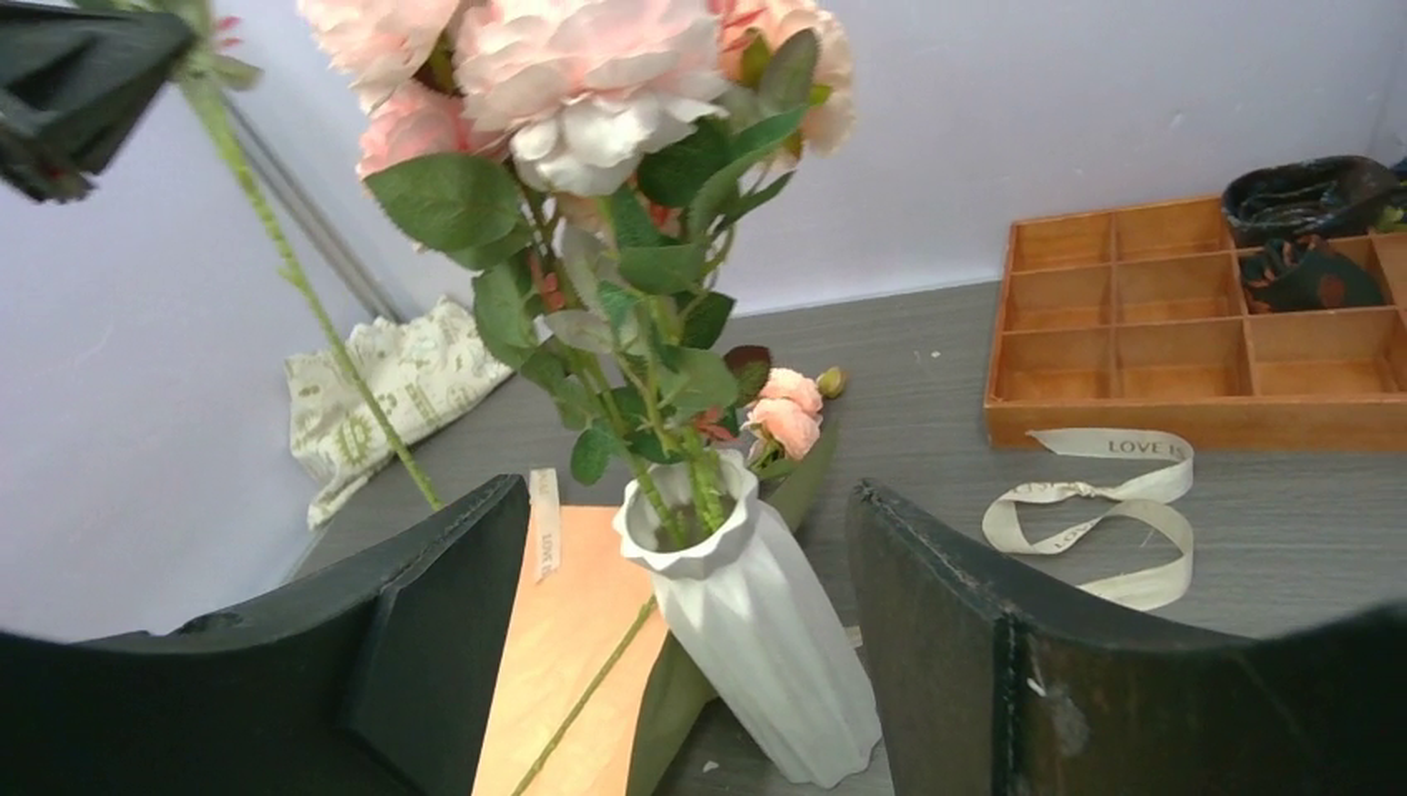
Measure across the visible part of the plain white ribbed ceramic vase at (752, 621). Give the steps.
Real span ≈ 7.4 cm
Opposite edges: (693, 659), (818, 581)
Apparent span = sqrt((818 - 693)^2 + (659 - 581)^2) = 147 px
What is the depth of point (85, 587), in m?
0.731
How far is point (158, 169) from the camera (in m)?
0.815
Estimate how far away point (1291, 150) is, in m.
0.597
